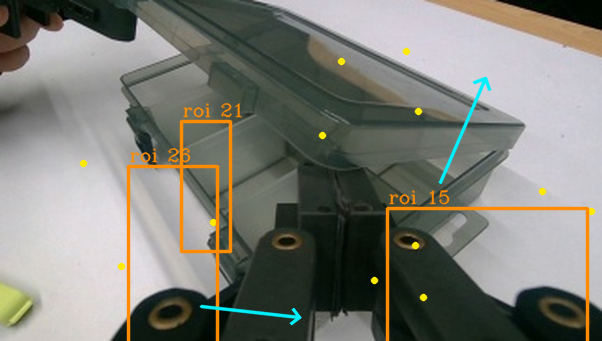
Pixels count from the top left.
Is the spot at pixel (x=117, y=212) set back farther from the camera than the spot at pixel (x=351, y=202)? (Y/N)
Y

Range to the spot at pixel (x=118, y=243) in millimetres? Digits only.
189

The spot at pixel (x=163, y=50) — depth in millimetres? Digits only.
344

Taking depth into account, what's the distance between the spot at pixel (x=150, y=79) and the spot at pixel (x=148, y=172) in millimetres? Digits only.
64

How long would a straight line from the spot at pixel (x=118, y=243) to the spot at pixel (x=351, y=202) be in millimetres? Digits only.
156

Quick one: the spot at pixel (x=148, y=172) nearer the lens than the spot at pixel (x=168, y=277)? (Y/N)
N

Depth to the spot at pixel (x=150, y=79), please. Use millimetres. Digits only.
236

